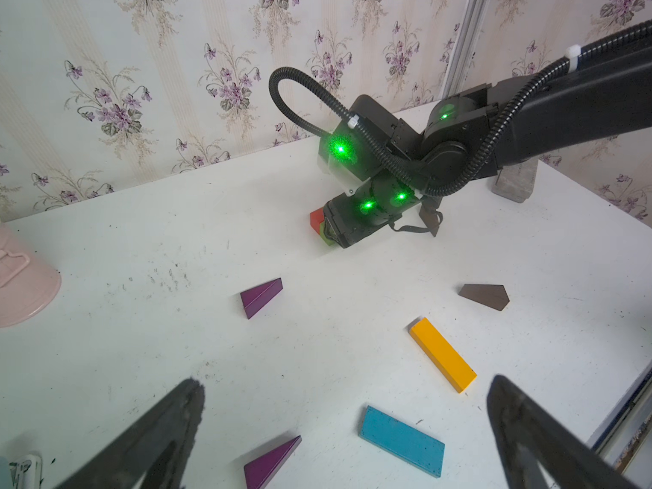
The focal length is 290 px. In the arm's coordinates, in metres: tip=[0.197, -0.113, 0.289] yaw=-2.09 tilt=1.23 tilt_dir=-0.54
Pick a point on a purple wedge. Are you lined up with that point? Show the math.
Purple wedge: pixel (270, 462)
Spot straight below the gripper: (334, 481)
Gap right in the picture: about -0.064 m
Gap up in the picture: about 0.012 m
Picture right, in the arm's axes = (cos(yaw), sin(yaw)) = (cos(-2.09), sin(-2.09)) = (-0.496, -0.868)
Picture up, in the arm's axes = (-sin(yaw), cos(yaw)) = (0.868, -0.496)
Move = gap right * picture right + gap up * picture up = -0.064 * (-0.496, -0.868) + 0.012 * (0.868, -0.496) = (0.042, 0.050) m
Goal = tip + move = (0.197, -0.113) + (0.042, 0.050) = (0.239, -0.063) m
Distance to move = sqrt(0.042^2 + 0.050^2) = 0.065 m
Lined up (within 0.02 m)? 0.065 >= 0.02, so no
